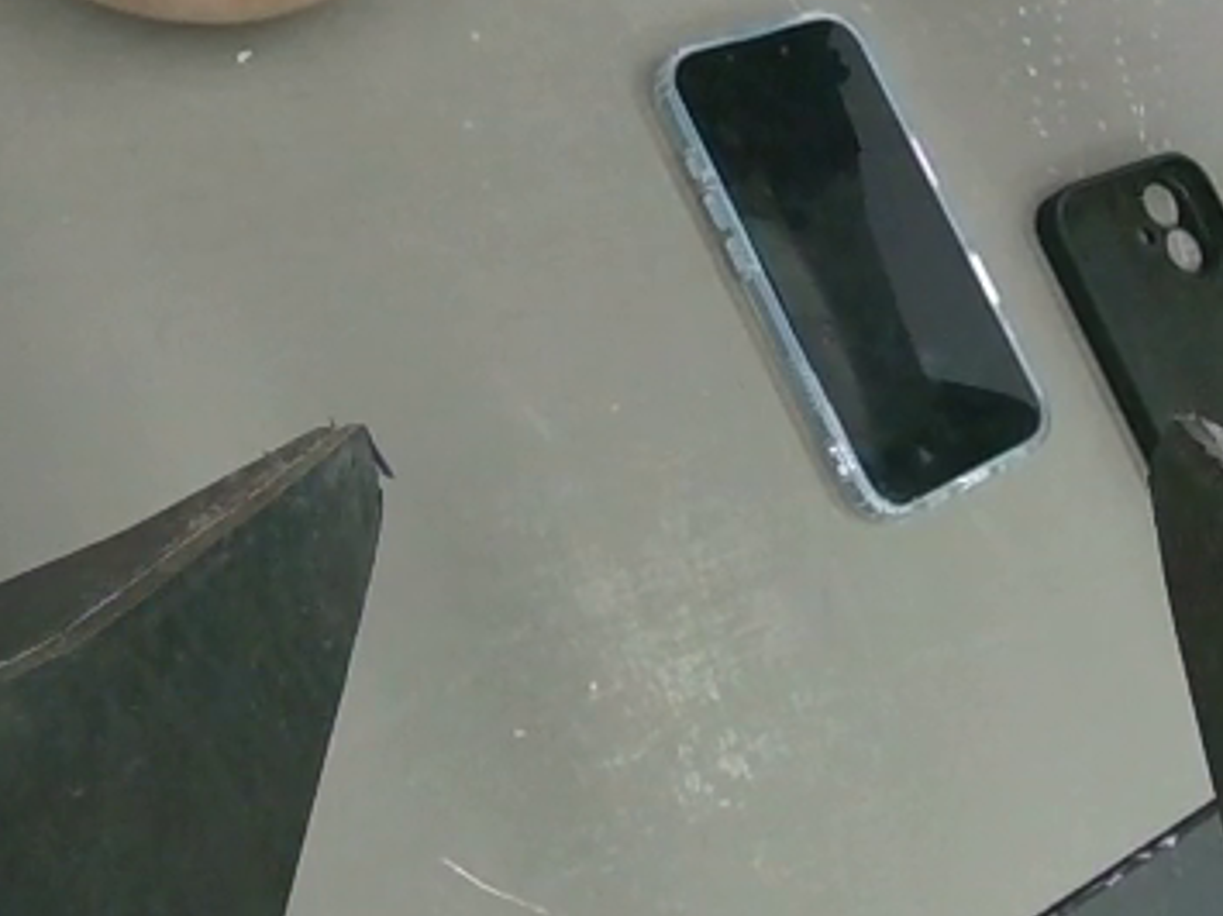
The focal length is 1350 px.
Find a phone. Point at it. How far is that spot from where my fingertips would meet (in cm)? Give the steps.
Where the fingertips would meet: pixel (760, 458), depth ≈ 14.9 cm
Phone: pixel (876, 301), depth ≈ 39.5 cm
Ahead = object depth - fingertip depth = 39.5 - 14.9 = 24.6 cm
Right of the fingertips ≈ 3.6 cm
Down from the fingertips ≈ -1.4 cm
Distance = √(ahead² + right² + down²) = √(24.6² + 3.6² + (-1.4)²) = 24.9 cm
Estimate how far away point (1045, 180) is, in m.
0.453
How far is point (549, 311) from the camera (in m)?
0.361
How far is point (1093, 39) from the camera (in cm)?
48.7
